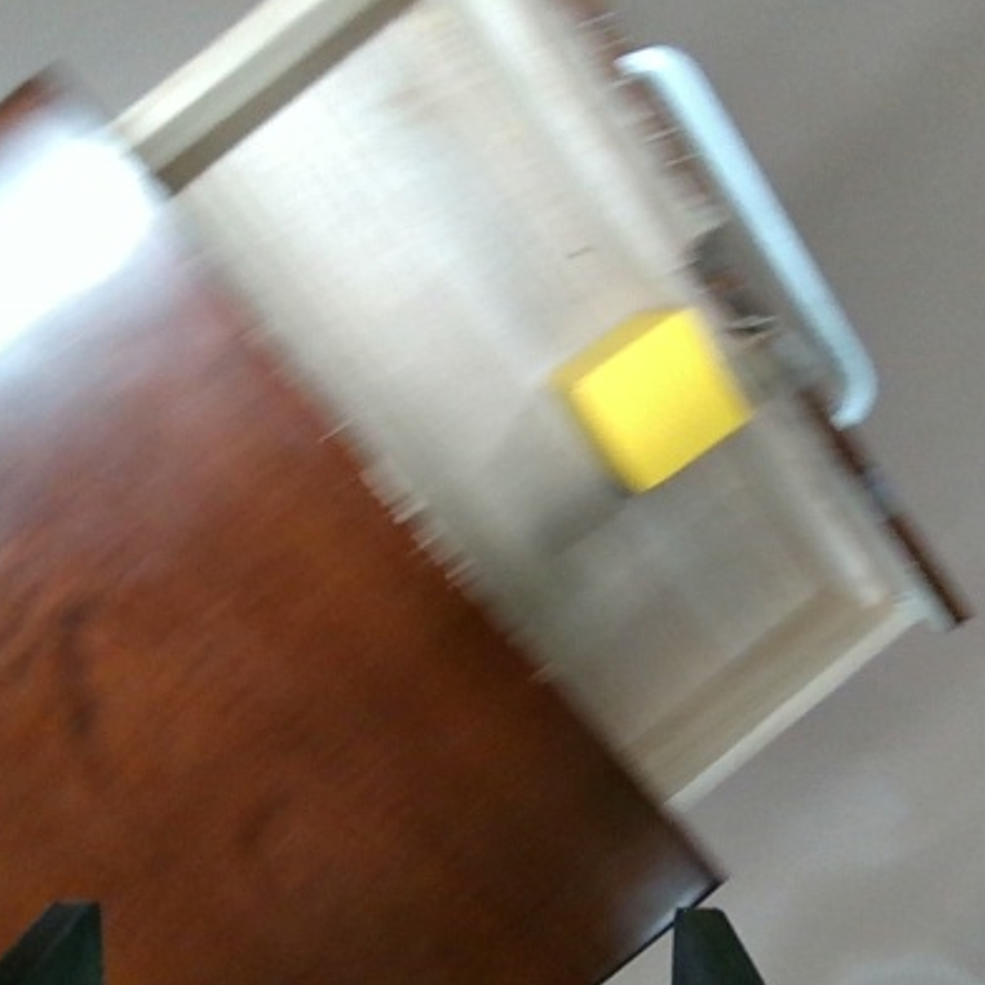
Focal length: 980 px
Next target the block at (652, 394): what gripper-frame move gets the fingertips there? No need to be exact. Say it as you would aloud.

Right nine centimetres; up eleven centimetres; forward twenty-two centimetres

